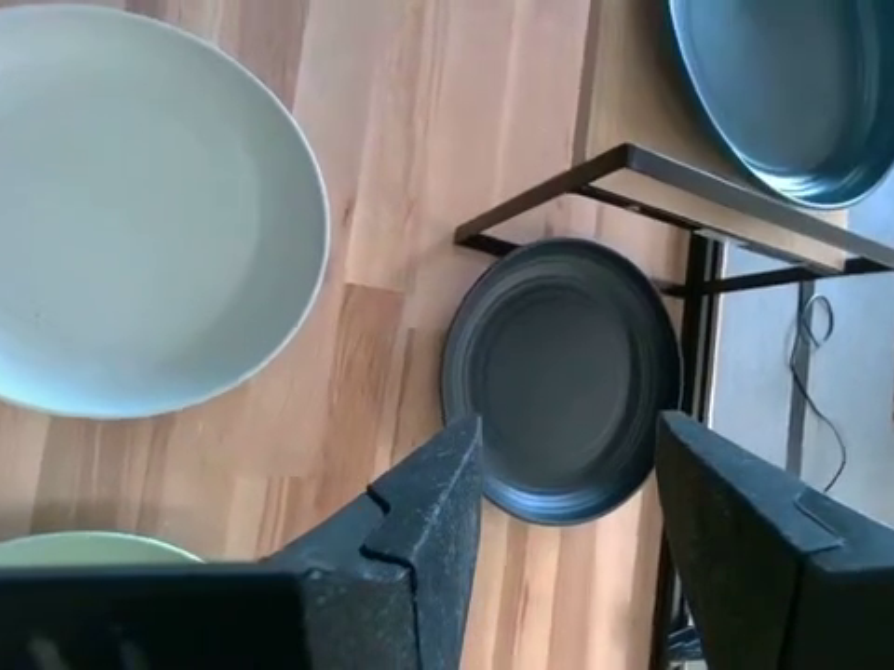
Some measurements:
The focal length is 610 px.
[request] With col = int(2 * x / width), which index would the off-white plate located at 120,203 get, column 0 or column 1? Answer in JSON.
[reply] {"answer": "column 0"}
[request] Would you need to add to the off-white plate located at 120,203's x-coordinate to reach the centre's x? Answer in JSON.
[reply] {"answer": "yes"}
